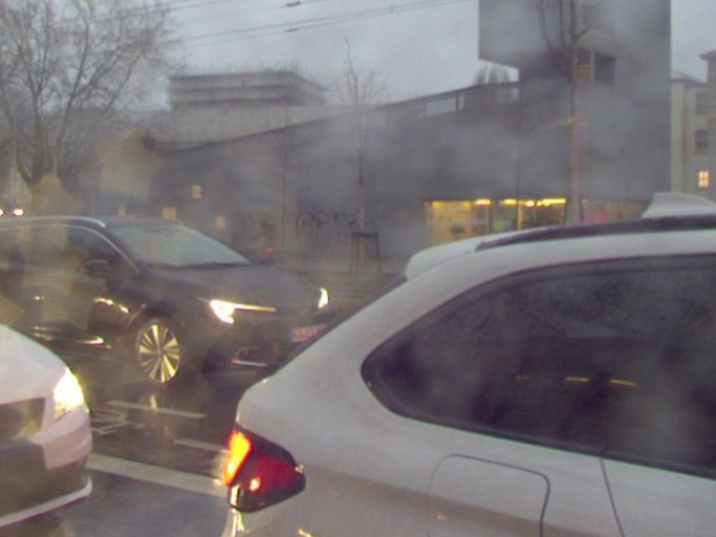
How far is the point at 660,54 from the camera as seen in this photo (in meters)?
49.1

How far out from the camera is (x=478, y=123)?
45.7m

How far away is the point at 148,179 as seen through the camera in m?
59.2

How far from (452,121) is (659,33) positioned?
11.0 meters

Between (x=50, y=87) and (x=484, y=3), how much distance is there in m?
35.5

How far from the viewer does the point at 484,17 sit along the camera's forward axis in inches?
1784

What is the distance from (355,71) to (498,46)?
20.6 metres

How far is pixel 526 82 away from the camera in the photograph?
4800 cm

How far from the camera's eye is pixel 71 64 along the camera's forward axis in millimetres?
69950

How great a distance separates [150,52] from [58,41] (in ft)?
28.5

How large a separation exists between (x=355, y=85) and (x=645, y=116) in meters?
25.6

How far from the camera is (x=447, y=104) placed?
153ft

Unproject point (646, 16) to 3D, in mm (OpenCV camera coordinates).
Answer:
(12941, -11090, 47823)

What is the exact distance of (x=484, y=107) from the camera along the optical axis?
149 ft

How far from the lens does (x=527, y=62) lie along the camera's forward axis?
47.2 m

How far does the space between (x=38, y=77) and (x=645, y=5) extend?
1595 inches

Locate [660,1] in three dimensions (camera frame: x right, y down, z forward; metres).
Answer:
(14.00, -12.06, 49.22)

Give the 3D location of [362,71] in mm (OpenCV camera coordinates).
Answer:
(82, -4750, 25827)
